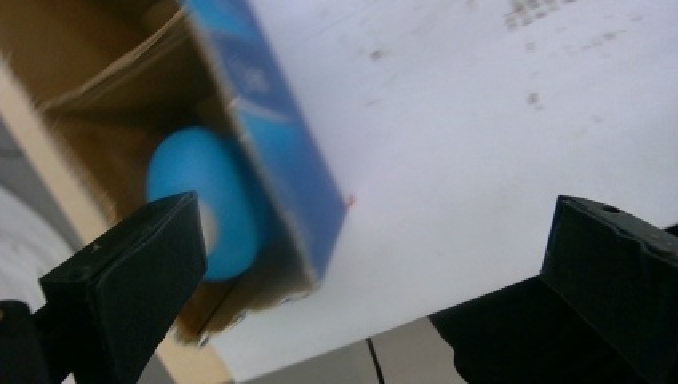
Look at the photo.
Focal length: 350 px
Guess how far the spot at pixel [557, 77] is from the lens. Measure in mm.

299 mm

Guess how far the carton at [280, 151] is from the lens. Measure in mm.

209 mm

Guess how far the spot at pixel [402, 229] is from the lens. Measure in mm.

342 mm

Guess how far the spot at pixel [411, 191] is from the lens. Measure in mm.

333 mm

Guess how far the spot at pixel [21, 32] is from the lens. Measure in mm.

188 mm

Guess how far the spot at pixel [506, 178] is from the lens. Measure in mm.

322 mm

